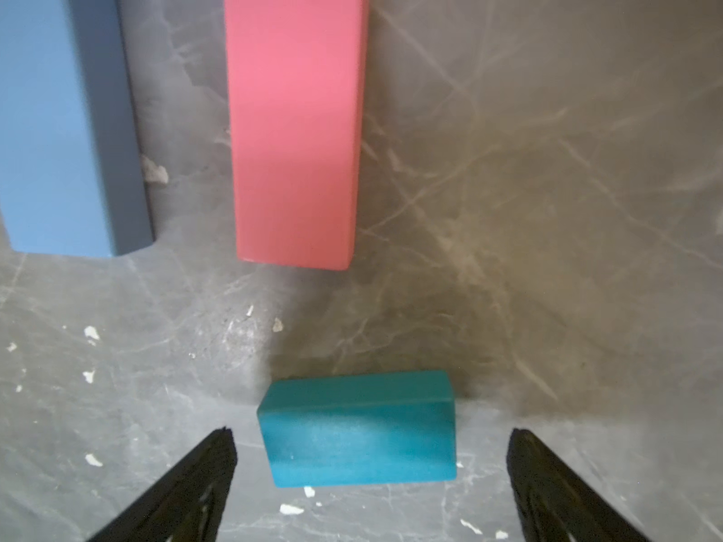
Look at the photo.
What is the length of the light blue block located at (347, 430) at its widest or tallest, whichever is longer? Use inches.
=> 2.3 in
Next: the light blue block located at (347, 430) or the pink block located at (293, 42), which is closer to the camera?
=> the pink block
